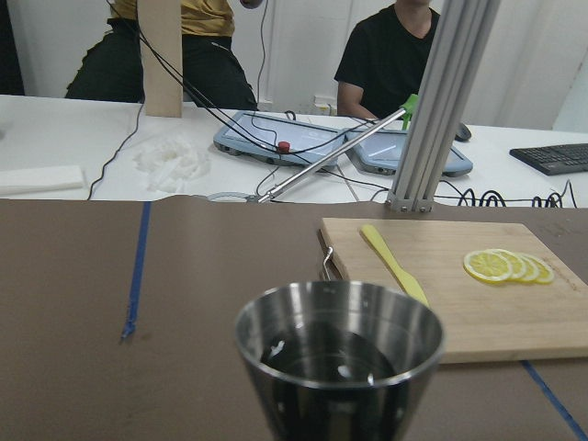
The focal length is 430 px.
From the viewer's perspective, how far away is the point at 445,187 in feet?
3.315

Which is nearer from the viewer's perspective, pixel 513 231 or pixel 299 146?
pixel 513 231

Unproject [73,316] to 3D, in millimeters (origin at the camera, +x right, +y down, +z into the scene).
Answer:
(-216, 92, 417)

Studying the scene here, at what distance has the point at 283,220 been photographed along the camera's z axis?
0.611m

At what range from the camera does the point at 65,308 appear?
424mm

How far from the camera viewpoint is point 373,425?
0.622 ft

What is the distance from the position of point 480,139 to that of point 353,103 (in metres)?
0.476

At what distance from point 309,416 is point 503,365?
1.100 ft

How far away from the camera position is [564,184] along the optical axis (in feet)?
3.714

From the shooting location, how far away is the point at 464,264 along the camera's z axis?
0.547 m

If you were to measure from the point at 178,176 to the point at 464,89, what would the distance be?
1.824 feet

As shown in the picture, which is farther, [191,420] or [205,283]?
[205,283]

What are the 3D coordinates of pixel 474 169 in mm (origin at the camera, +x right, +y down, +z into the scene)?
(475, -141, 1128)

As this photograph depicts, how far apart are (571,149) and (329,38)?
1.477m

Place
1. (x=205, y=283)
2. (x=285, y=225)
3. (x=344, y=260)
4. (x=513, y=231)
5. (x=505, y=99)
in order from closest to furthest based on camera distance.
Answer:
(x=205, y=283) → (x=344, y=260) → (x=285, y=225) → (x=513, y=231) → (x=505, y=99)

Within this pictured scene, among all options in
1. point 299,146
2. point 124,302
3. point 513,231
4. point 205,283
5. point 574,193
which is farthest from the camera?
point 574,193

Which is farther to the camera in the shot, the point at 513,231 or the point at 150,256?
the point at 513,231

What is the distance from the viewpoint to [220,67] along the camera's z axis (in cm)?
138.5

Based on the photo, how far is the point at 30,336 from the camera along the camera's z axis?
1.283 ft

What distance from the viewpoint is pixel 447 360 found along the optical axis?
1.404 ft

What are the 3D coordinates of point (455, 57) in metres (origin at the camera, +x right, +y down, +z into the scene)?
(0.205, -0.212, 0.546)

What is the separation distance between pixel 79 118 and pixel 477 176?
1.006m

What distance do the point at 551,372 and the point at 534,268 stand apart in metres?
0.151
